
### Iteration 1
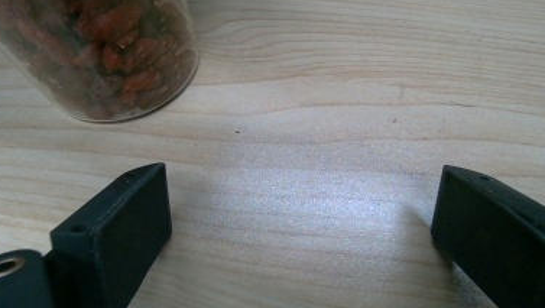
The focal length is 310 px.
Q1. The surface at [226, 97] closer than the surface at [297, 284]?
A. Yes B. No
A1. B.

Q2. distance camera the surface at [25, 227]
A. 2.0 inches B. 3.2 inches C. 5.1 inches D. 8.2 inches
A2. C.


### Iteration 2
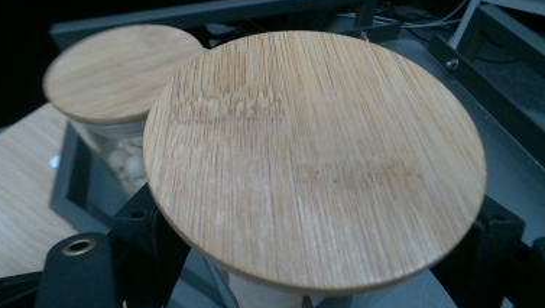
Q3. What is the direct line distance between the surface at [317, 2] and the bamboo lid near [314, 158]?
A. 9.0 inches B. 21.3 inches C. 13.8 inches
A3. A.

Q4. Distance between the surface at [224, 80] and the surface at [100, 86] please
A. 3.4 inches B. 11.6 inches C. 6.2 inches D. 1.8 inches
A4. A.

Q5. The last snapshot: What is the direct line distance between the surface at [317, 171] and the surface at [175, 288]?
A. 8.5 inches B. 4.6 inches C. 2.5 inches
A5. B.

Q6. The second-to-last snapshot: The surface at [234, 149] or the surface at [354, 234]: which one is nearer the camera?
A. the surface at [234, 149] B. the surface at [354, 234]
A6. B.

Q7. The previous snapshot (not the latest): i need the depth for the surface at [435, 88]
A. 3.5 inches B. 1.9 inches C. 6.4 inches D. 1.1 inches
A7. C.

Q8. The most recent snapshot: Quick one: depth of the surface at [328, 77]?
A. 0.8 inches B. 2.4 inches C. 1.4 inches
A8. B.

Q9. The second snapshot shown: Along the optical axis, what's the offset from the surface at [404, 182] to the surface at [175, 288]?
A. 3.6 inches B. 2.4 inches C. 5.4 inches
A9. A.

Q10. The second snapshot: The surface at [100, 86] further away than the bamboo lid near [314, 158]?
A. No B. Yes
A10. B.

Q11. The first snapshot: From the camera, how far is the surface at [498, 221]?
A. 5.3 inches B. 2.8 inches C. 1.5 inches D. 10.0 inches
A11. B.

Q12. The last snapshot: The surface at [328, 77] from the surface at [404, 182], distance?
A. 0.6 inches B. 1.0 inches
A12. B.

